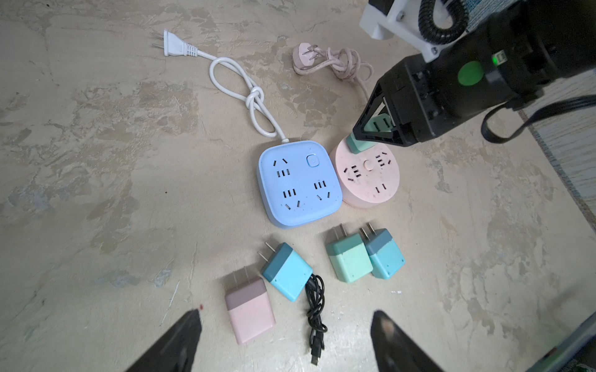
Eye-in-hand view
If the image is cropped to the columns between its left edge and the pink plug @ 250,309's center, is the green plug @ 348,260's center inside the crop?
no

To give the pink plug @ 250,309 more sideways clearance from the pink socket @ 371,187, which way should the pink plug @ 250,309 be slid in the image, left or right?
left

